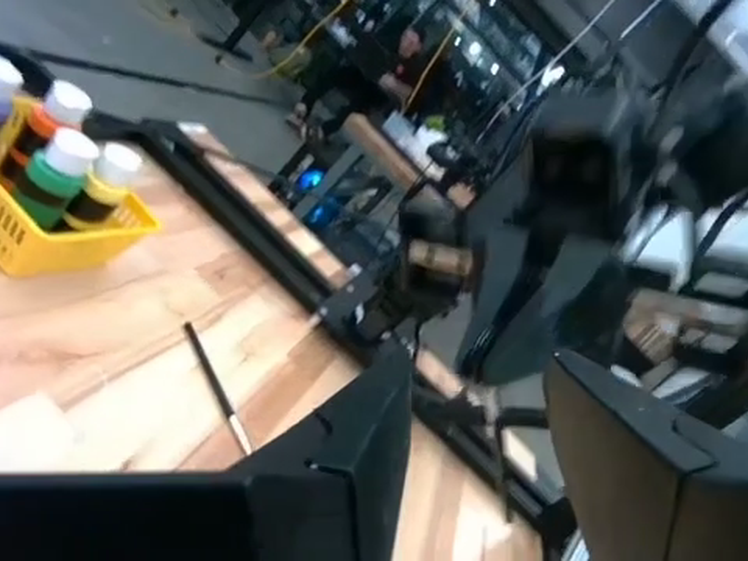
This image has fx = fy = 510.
Input: How far does the TCP still need to travel forward to reach the level of the yellow basket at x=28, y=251? Use meters. A rough figure will do. Tell me briefly.
Output: 0.24 m.
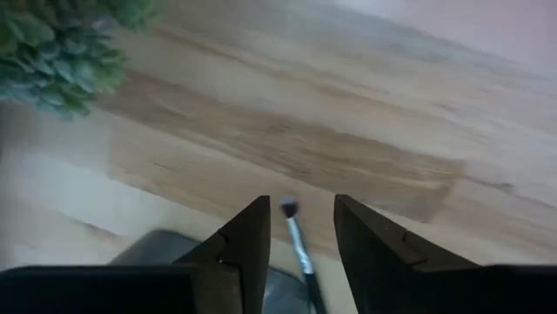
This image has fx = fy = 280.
Input: How far does the TCP still need to travel forward to reach the level of the brush? Use meters. A rough figure will do. Tell me briefly.
Output: 0.05 m.
